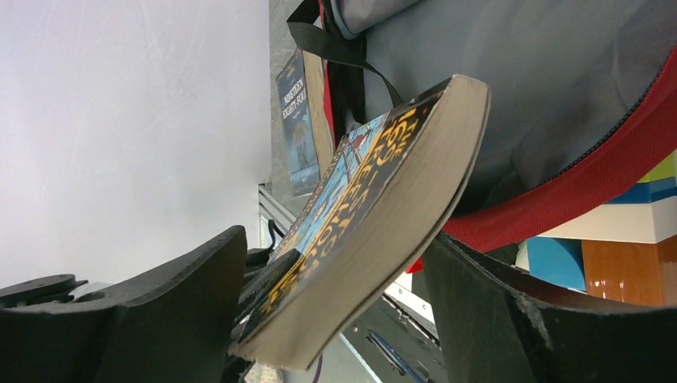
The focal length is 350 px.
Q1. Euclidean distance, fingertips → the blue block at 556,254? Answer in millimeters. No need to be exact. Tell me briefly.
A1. The blue block at 556,254 sits 140 mm from the gripper's fingertips.

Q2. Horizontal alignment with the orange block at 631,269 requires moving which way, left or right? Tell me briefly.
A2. Compared with the jaws, the orange block at 631,269 is off to the right.

